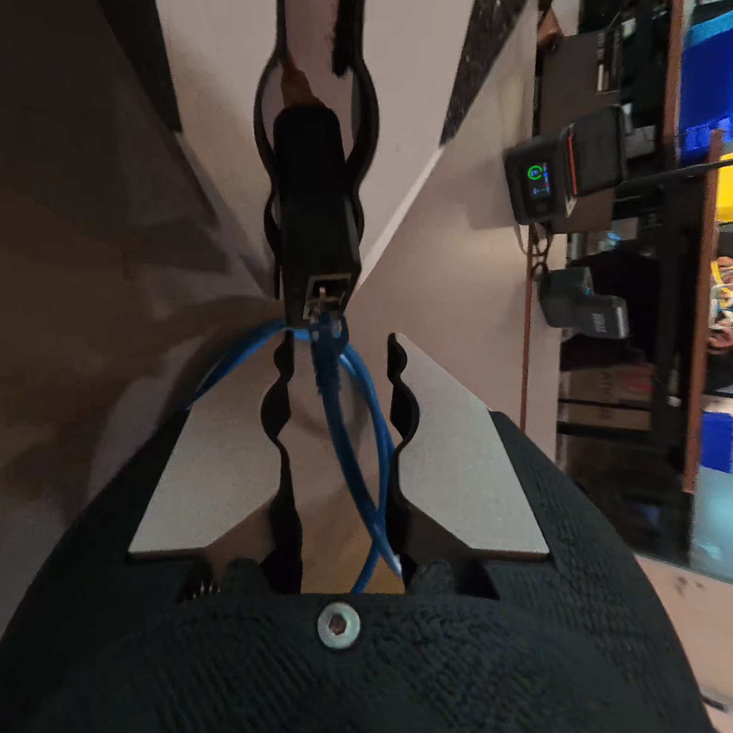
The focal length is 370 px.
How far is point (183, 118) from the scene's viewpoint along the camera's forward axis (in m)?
0.089

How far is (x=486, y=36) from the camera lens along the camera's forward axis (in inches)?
3.50

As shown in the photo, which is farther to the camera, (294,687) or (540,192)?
(540,192)

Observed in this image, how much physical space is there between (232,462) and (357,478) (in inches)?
2.12

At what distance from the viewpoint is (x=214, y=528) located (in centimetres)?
6.5

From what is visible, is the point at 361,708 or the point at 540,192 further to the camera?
the point at 540,192

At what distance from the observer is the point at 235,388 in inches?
3.95

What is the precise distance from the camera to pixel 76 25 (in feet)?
0.365

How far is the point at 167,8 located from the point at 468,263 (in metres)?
0.291

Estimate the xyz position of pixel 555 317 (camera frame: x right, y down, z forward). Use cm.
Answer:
(24.8, -6.5, 50.9)

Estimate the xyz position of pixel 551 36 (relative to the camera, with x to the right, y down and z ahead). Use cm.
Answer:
(24.0, -43.4, 50.7)

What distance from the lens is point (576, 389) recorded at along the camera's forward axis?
144.84 inches

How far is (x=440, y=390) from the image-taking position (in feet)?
0.340

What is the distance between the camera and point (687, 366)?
4.560ft

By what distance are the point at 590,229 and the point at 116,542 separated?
60.9 centimetres

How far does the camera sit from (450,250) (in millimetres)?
308

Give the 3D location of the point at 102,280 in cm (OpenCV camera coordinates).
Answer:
(-9.0, -2.9, 11.9)

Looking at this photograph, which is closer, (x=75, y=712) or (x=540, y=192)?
(x=75, y=712)

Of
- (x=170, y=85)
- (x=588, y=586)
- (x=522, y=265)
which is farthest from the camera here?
(x=522, y=265)

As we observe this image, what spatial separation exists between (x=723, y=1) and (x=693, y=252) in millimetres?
1489

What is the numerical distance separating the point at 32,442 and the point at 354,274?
111 millimetres

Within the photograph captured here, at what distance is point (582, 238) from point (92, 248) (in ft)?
13.421

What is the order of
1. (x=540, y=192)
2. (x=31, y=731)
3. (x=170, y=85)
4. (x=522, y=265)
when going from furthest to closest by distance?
1. (x=522, y=265)
2. (x=540, y=192)
3. (x=170, y=85)
4. (x=31, y=731)
